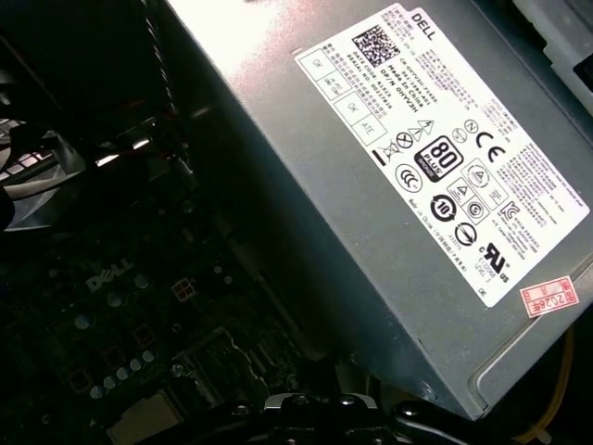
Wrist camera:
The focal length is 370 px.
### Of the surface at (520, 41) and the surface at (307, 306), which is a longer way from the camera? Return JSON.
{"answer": "surface at (307, 306)"}

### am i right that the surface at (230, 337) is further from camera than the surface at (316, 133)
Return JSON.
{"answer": true}

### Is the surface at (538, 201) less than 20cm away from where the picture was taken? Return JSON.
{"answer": true}

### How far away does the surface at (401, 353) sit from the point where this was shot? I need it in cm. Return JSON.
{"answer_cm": 9.3}

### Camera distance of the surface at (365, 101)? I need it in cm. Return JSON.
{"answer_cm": 9.3}

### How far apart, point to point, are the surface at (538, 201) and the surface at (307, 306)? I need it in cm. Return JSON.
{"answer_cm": 10.9}

